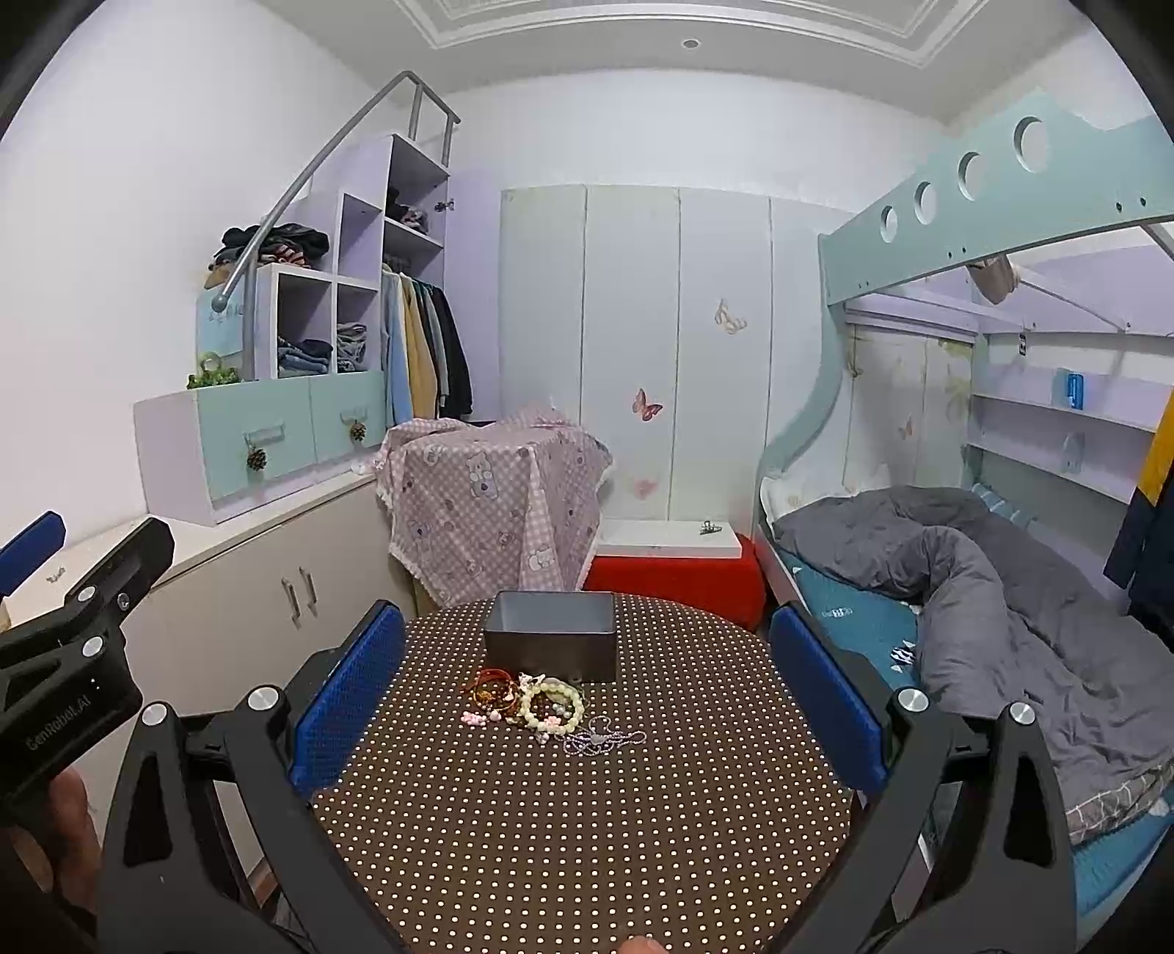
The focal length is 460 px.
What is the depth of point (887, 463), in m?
1.699
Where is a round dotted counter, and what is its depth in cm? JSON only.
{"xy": [587, 823], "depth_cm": 27.8}
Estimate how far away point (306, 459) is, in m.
1.014
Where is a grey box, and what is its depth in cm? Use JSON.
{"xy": [552, 637], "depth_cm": 44.8}
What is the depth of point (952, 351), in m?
1.532
